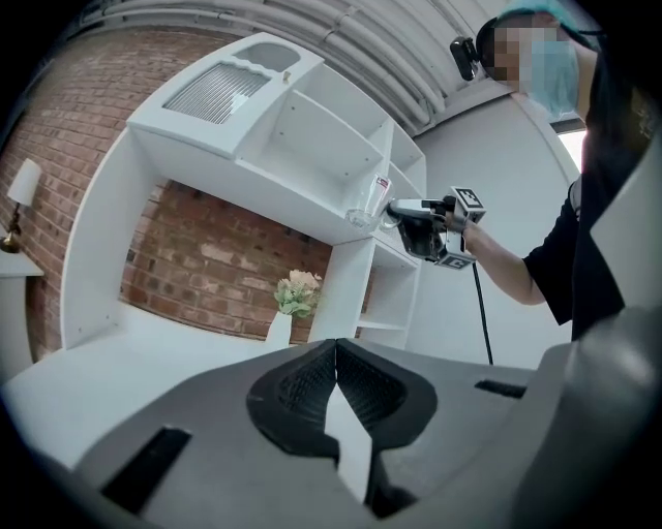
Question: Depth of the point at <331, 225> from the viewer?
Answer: 0.464 metres.

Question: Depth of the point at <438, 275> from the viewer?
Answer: 0.846 metres.

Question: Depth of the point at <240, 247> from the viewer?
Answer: 0.533 metres.

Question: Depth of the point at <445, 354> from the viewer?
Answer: 0.666 metres.

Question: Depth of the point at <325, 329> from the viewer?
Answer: 0.519 metres.

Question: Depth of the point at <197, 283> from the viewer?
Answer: 0.449 metres.

